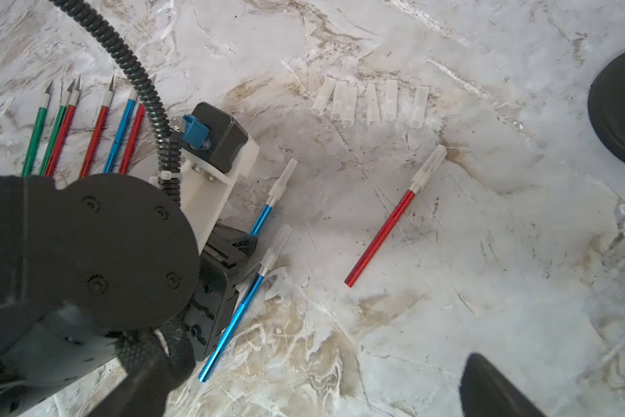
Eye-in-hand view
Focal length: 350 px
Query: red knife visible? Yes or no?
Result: yes
